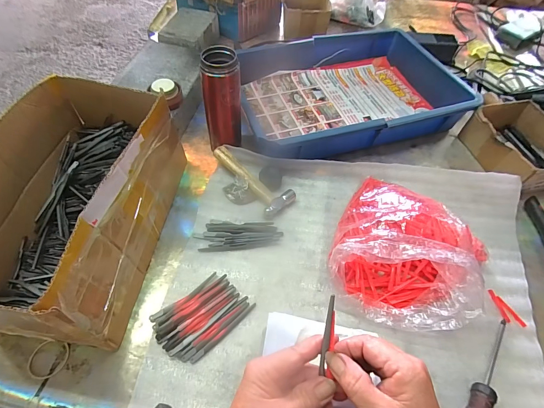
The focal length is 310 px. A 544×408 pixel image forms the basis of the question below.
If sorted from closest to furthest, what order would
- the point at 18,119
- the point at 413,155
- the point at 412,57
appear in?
the point at 18,119 → the point at 413,155 → the point at 412,57

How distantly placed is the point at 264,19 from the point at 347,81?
0.296 m

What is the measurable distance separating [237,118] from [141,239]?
0.837 feet

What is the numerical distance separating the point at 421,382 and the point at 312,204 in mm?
315

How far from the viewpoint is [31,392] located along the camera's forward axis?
33.5 cm

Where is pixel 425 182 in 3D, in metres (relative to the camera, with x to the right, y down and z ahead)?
(0.262, -0.037, 0.542)

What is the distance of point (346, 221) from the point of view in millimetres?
463

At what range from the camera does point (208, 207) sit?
1.611 ft

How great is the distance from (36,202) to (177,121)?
0.256 m

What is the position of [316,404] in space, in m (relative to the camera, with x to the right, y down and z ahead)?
(0.035, 0.161, 0.250)

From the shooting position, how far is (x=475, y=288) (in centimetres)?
35.6

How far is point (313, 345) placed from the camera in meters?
0.265

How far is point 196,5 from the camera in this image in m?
0.799

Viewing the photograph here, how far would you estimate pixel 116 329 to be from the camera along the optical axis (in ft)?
1.169

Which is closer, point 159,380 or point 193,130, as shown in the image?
point 159,380

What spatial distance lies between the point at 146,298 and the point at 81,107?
0.312 meters

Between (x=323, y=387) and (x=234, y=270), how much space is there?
21.0 centimetres

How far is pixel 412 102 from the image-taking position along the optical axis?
68.9 cm

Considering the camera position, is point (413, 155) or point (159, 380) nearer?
point (159, 380)

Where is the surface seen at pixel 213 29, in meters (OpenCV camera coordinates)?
(-0.146, -0.431, 0.755)

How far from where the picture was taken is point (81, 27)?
177.8 cm

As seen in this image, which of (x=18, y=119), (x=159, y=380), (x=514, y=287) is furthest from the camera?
(x=514, y=287)

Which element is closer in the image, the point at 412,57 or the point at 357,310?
the point at 357,310
